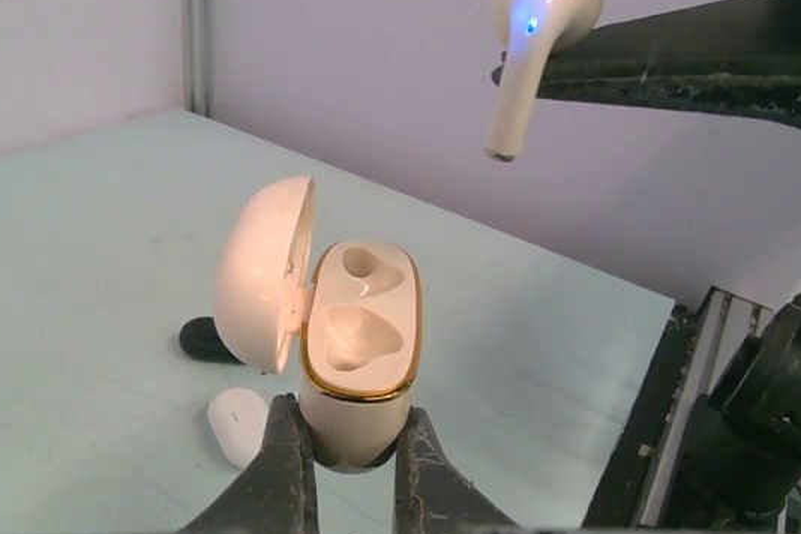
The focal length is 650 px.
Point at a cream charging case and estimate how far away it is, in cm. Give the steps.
Pixel: (351, 315)
Edges: (243, 209), (407, 412)
Apparent span = sqrt((407 - 243)^2 + (412 - 209)^2) = 261 px
Physical span ≈ 4.8 cm
Distance from the camera = focal length * physical span / apparent span = 650 * 4.8 / 261 = 12.0 cm
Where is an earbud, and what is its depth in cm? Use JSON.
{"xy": [546, 9], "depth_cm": 9.1}
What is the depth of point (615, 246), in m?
0.730
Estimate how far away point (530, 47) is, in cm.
9.3
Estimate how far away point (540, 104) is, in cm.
69.8
